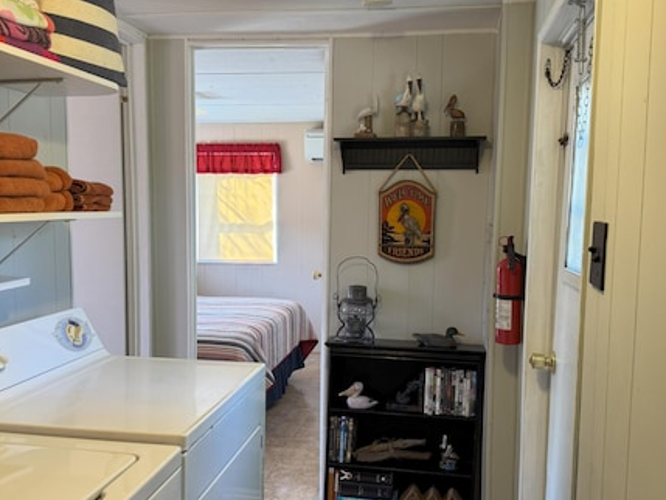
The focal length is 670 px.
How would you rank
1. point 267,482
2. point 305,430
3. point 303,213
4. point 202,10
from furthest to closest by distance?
point 303,213 > point 305,430 > point 267,482 > point 202,10

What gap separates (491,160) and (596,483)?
182 centimetres

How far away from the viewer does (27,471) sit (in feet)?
4.35

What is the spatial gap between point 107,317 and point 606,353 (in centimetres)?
214

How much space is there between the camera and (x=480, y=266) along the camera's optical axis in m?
2.93

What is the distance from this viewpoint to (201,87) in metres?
4.65

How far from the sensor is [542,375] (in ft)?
7.28

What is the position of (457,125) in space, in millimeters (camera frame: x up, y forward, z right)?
(520, 2829, 519)

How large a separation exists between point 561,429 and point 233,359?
8.68 feet

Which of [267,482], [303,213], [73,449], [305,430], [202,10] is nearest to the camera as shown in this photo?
[73,449]

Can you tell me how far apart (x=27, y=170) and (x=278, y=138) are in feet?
16.5

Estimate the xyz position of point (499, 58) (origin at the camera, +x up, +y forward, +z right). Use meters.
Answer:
(0.76, 2.69, 0.66)

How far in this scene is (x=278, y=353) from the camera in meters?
4.98

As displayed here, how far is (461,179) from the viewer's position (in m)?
2.92

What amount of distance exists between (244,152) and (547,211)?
469 centimetres

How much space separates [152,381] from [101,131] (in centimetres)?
123

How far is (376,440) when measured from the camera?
306cm

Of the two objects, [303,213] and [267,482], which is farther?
[303,213]

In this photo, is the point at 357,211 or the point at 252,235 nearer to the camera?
the point at 357,211

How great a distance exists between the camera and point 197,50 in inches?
121

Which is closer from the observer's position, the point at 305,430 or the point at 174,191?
the point at 174,191

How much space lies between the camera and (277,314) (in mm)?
5227

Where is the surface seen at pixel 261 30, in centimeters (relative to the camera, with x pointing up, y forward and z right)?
(94, 291, -31)
